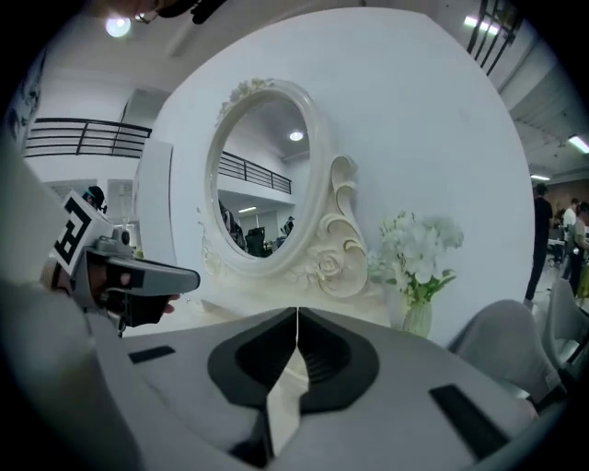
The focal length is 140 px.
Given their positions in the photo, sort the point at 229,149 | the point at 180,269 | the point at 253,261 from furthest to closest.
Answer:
1. the point at 229,149
2. the point at 253,261
3. the point at 180,269

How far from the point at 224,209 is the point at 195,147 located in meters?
0.47

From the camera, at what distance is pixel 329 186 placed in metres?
0.28

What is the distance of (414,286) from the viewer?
16.3 centimetres

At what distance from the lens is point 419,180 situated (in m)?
0.23

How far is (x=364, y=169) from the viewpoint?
0.27 meters

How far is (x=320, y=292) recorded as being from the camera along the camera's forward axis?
0.32m

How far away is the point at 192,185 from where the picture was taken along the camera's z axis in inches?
24.24

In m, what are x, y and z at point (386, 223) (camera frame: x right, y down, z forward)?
(0.156, -0.024, 0.215)

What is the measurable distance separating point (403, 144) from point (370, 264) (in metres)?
0.28

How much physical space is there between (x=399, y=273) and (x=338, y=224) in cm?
15.7

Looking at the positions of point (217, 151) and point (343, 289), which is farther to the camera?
point (217, 151)

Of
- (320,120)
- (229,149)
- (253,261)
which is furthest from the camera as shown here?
(229,149)

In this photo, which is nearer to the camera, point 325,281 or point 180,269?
point 180,269

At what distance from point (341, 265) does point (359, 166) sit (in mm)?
224

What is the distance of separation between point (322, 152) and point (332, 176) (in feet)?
0.20

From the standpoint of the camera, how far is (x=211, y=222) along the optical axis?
1.672ft

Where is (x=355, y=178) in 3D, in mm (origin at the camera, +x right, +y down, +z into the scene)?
(132, -131, 283)

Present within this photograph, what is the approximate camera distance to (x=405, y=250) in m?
0.16

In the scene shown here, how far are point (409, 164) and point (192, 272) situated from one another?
0.43 meters

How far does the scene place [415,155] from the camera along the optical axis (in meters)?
0.23

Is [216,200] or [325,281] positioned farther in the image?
[216,200]

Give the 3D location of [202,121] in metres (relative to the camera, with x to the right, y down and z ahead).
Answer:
(-0.521, -0.641, 0.557)
